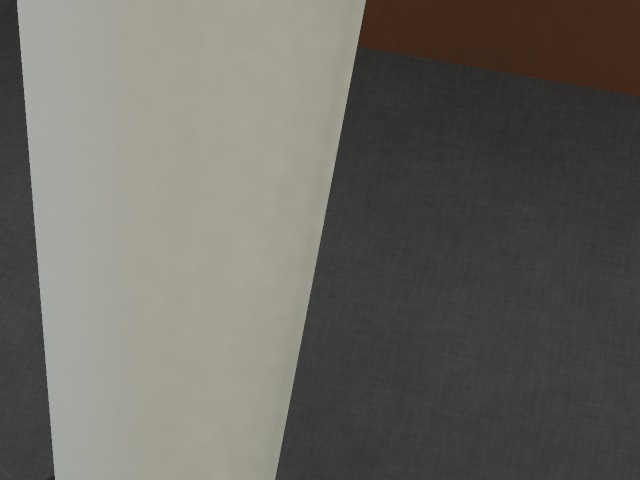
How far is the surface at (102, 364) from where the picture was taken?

About 35.0cm from the camera.

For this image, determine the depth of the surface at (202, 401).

It's roughly 36.0cm from the lens.

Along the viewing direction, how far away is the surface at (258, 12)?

That's 25.2cm.

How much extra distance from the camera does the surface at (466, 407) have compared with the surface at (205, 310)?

It's 43.5cm farther away.

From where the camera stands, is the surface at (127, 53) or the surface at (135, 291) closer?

That's the surface at (127, 53).

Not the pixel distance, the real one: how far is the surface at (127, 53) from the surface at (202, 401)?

13.3cm

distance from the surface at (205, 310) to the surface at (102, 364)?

About 4.3cm.

